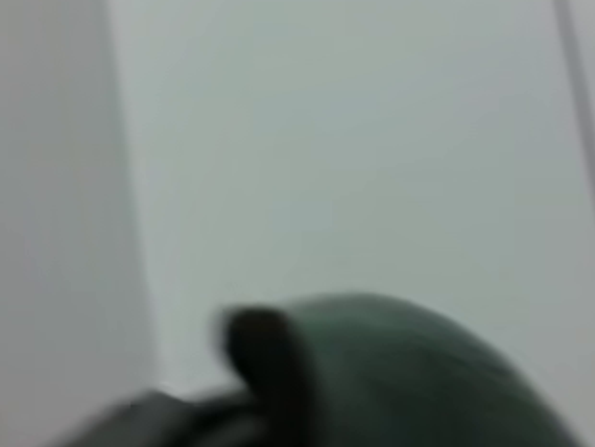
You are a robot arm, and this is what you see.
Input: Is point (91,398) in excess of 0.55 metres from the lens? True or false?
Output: True.
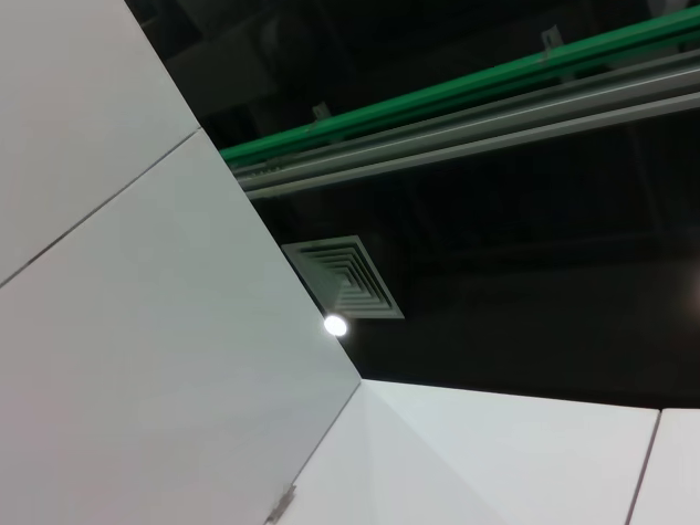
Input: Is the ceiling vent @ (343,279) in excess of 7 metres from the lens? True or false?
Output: False.
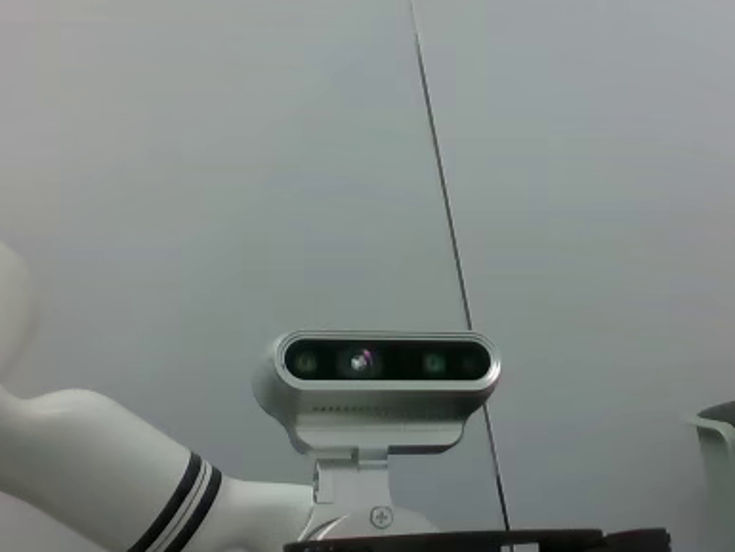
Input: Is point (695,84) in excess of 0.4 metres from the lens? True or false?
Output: True.
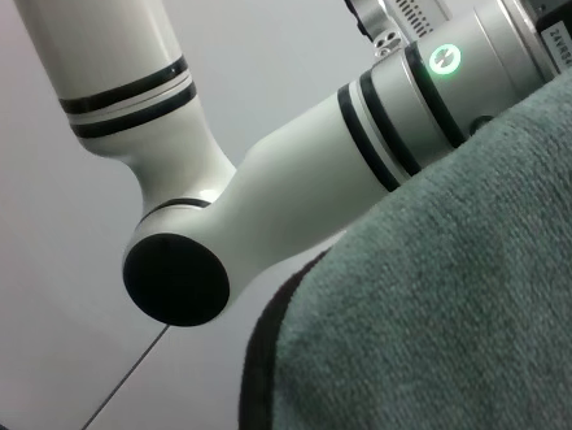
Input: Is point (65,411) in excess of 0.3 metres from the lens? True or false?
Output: True.
